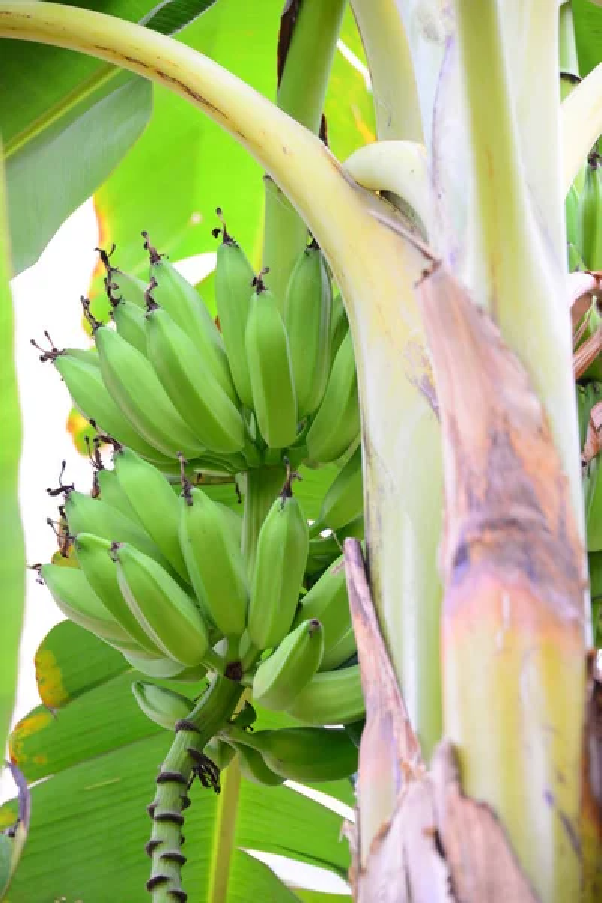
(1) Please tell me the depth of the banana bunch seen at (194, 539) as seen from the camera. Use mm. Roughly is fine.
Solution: 1007
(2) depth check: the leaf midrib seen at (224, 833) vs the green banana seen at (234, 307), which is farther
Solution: leaf midrib
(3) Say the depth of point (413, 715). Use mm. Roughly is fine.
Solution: 777
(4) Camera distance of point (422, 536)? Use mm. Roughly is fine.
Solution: 812
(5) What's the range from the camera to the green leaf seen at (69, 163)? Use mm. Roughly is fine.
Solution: 1235
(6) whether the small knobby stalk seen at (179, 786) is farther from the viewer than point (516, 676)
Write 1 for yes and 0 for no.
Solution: 1
